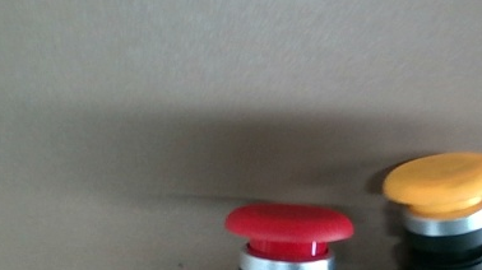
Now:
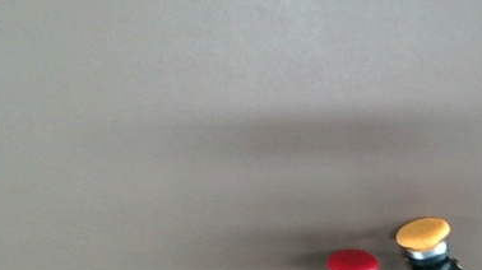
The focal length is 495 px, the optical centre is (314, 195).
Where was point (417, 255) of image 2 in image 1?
[428, 227]
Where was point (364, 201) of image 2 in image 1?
[321, 104]
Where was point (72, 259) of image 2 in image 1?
out of view
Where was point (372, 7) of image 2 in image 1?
out of view
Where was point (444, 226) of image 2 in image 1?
out of view
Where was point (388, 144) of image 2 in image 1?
out of view
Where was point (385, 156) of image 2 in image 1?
[380, 3]
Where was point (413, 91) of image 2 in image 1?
out of view
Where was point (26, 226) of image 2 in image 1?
out of view
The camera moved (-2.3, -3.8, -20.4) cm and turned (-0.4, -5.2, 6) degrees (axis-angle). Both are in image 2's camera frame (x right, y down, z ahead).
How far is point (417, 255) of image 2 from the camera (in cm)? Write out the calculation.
Same point in image 1: (428, 227)
Lens distortion: small
With the camera's turn undone = (428, 227) rotated by (0.4, 5.2, -6) degrees = (479, 210)
Parallax in x = 479 - 417 = 62 px
Pixels from centre = 479 - 314 = 165 px
Depth = (focal length * move right - pixels from centre * move ahead) / parallax = (495 * (-2.3) - 165 * (-20.4)) / 62 = (-1138.5 - (-3366)) / 62 = 2227.5 / 62 = 35.9 cm
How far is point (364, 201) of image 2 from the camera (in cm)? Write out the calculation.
Same point in image 1: (321, 104)
Lens distortion: small
With the camera's turn undone = (321, 104) rotated by (0.4, 5.2, -6) degrees = (356, 97)
Parallax in y = 97 - 201 = -104 px
Pixels from centre = 97 - 195 = -98 px
Depth = (focal length * move down - pixels from centre * move ahead) / parallax = (495 * (-3.8) - (-98) * (-20.4)) / (-104) = (-1881 - 1999.2) / (-104) = -3880.2 / (-104) = 37.3 cm
